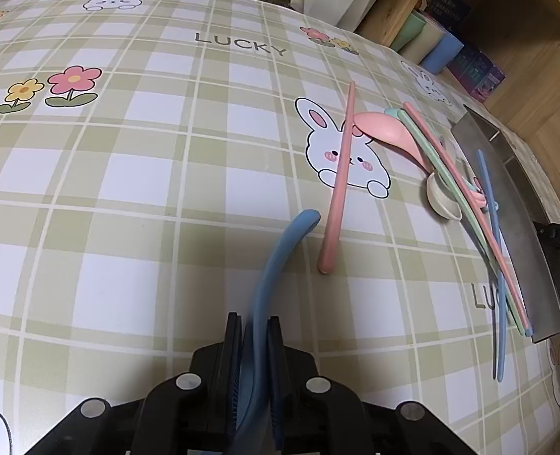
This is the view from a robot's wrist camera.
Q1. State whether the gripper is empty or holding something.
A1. The gripper is holding a curved blue utensil.

Q2. If I drew a straight line from the point at (437, 45) to the point at (278, 262), how long would it be? No need to be exact.
A2. ~63 cm.

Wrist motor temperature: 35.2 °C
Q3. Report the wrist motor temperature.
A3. 35.2 °C

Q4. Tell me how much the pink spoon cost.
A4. Can't tell from the photo.

Q5. Where along the depth axis is the point at (278, 262), counting from the camera? No need to be exact.
A5. ~14 cm.

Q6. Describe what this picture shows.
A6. A black gripper holds a blue utensil above a checked tablecloth with bunnies and flowers, with pastel sticks, spoons and a grey tray lying on it.

